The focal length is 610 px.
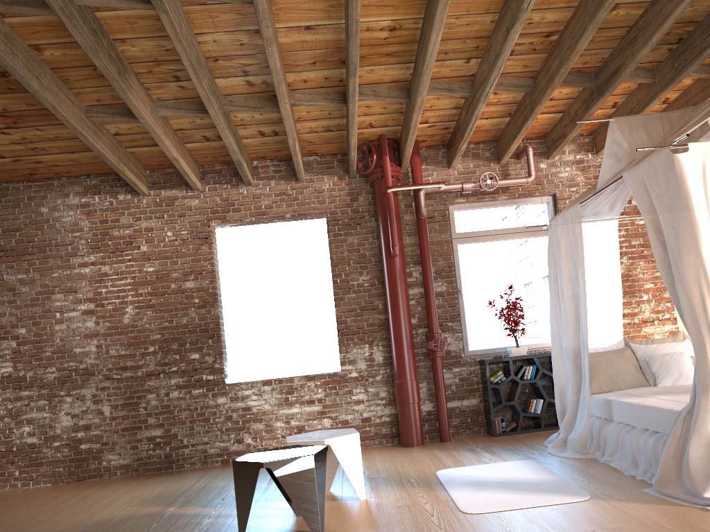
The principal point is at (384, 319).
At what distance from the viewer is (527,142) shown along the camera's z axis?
7191 mm

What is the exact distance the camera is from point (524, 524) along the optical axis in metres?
3.49

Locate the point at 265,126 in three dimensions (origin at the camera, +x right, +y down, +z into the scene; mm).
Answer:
(-1201, -1921, 6101)

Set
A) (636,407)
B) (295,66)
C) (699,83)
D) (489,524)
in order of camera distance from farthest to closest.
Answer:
(699,83) → (295,66) → (636,407) → (489,524)

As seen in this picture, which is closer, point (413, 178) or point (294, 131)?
point (294, 131)

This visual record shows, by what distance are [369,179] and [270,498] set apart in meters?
3.64

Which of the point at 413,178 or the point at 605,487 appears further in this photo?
the point at 413,178

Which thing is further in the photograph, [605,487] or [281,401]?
[281,401]

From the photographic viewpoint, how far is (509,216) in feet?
23.7

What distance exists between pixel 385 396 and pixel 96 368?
127 inches

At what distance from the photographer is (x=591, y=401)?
5305 millimetres

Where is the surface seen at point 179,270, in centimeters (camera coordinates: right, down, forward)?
(-231, -54, 686)

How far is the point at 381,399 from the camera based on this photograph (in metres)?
6.91

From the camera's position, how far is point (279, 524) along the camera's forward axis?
405cm

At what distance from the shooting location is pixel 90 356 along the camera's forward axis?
22.1ft

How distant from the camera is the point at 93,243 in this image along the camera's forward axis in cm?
682

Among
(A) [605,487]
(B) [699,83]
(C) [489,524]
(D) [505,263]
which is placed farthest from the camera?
(D) [505,263]

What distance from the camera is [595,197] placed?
5465 millimetres

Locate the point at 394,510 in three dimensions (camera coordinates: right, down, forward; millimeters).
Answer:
(68, 1279, 4069)

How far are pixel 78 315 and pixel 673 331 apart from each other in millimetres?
6788

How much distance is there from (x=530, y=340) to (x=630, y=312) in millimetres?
1218

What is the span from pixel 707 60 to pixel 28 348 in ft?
24.6

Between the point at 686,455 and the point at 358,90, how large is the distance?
397cm
